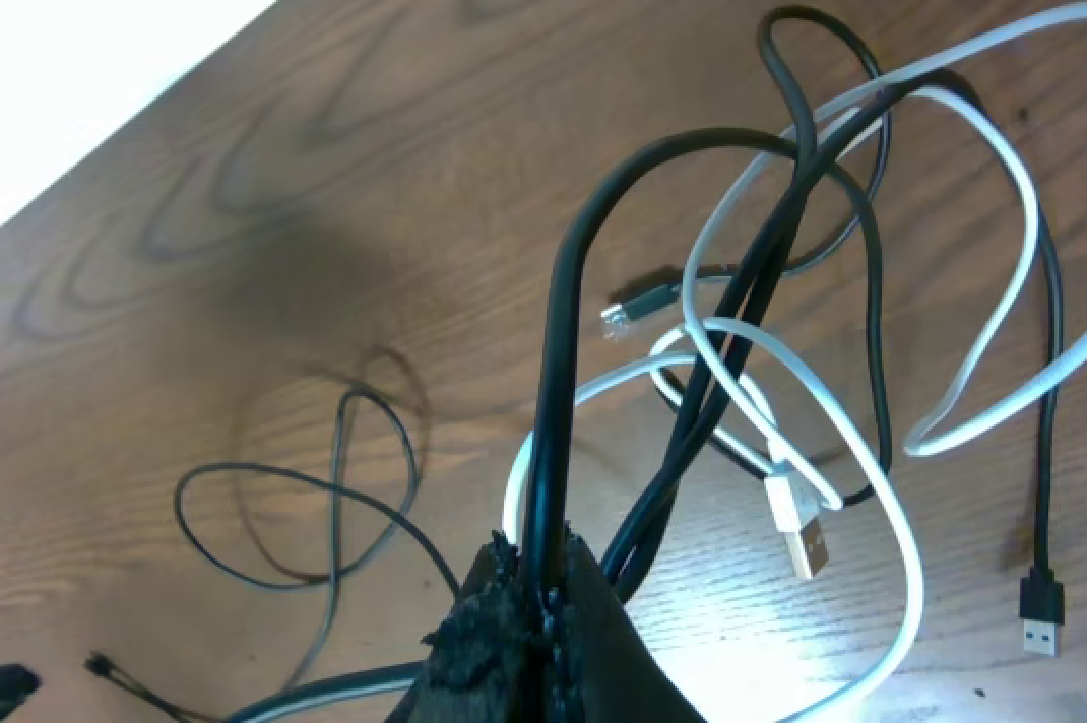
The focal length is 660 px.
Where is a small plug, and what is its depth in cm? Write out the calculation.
Position in the image: (1041, 589)
Edge pixels: (1042, 571), (1042, 652)
Size in pixels = 652 − 571 = 81 px
Actual size ≈ 3.6 cm
Distance from the camera = focal length × actual size / size in pixels = 660 × 3.6 / 81 = 29.3 cm
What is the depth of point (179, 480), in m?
0.53
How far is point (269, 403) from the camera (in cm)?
48.6
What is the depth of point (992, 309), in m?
0.29
